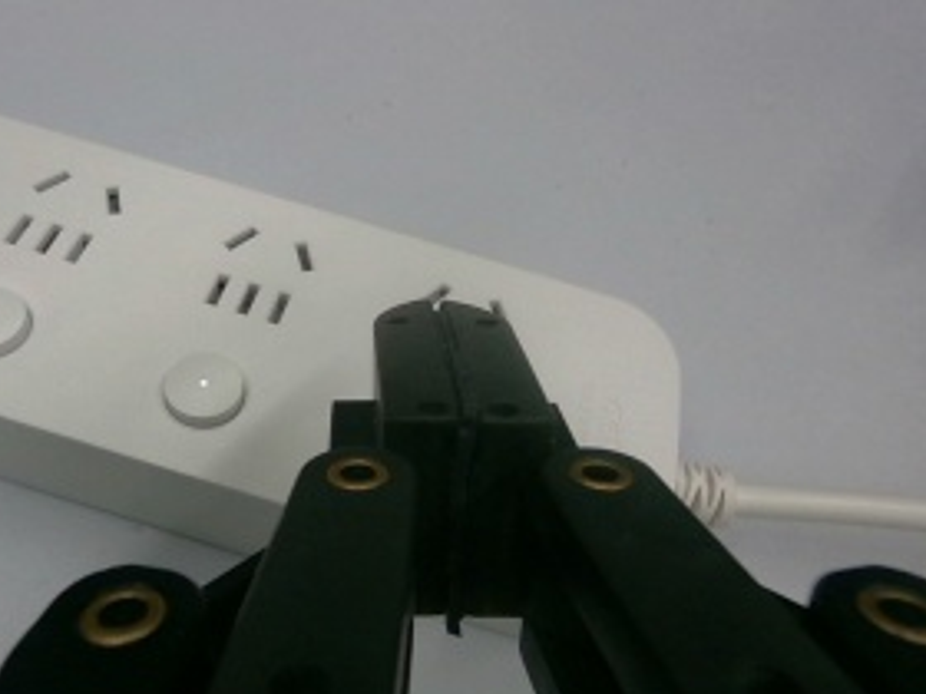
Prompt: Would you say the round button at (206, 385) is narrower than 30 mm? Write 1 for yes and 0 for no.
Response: 1

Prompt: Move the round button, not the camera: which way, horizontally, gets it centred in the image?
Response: right

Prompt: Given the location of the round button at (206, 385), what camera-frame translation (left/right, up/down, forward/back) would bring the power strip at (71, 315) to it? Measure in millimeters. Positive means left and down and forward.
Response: (-27, 13, -6)

